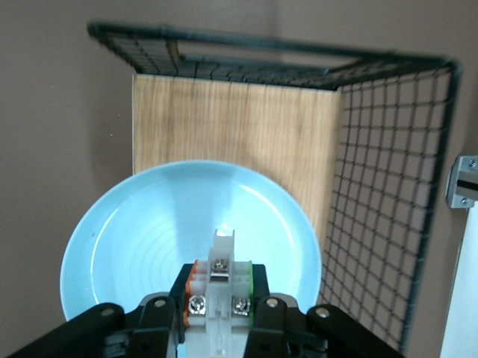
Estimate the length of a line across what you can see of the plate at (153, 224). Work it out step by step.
Real span ≈ 16.9 cm
Edge pixels: (68, 241), (313, 234)
Apparent span = √((313 - 68)² + (241 - 234)²) = 245 px
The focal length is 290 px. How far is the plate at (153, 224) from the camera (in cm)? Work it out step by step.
Distance from the camera = focal length · real span / apparent span = 290 · 16.9 / 245 = 20.0 cm
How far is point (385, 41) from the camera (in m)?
0.375
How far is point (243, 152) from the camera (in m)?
0.215
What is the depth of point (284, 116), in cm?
21.6
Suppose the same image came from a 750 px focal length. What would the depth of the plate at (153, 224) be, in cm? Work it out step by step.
Distance from the camera = focal length · real span / apparent span = 750 · 16.9 / 245 = 51.7 cm
